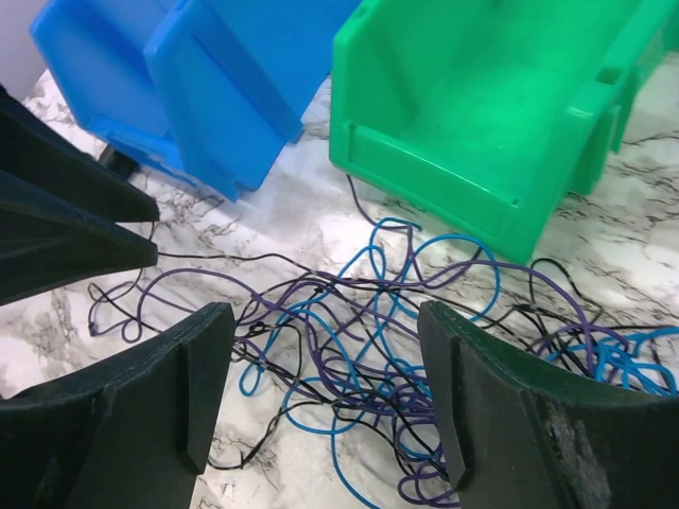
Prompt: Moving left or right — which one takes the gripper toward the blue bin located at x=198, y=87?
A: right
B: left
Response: B: left

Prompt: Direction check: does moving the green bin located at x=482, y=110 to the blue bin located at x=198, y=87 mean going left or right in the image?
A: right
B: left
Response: B: left

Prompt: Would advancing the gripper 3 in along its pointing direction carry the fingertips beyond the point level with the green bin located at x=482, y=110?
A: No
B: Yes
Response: A: No

